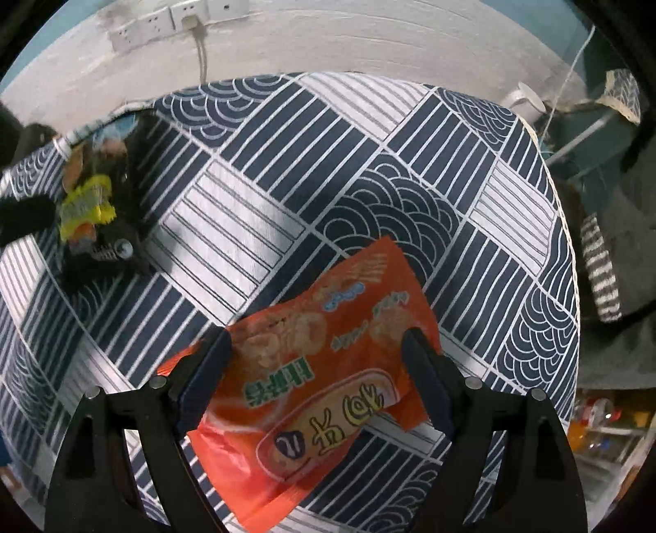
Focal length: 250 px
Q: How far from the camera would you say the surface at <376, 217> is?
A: 14.6 cm
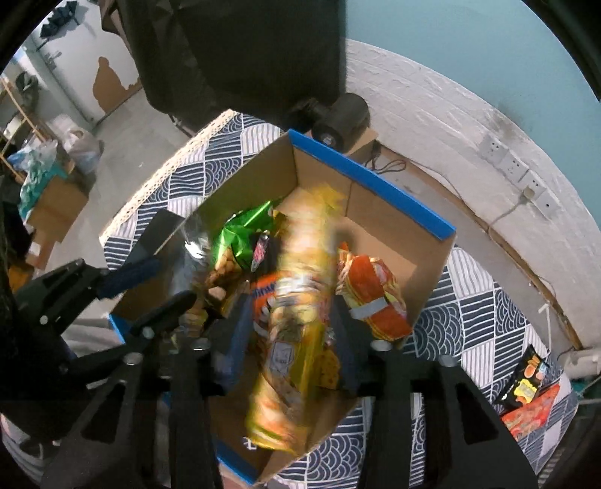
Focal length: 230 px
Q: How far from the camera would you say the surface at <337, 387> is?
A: 14.9 cm
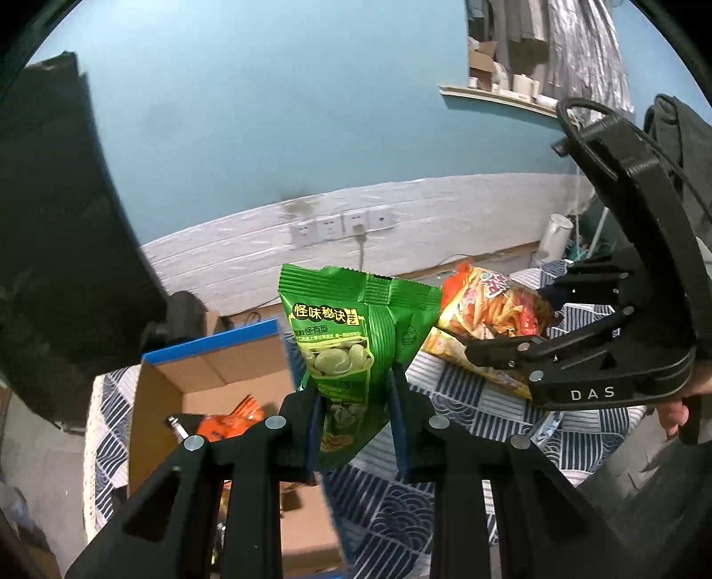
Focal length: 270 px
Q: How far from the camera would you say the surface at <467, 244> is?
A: 107.2 cm
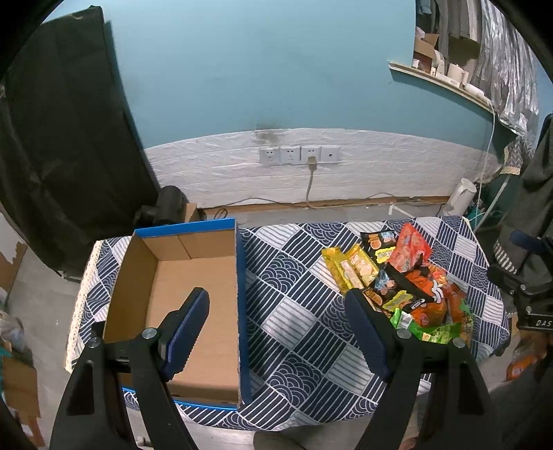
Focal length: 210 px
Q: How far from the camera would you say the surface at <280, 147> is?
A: 82.8 cm
